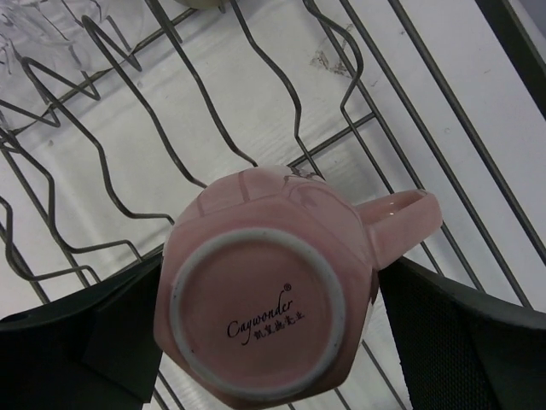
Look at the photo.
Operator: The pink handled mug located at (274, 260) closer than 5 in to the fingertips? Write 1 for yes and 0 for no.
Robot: 1
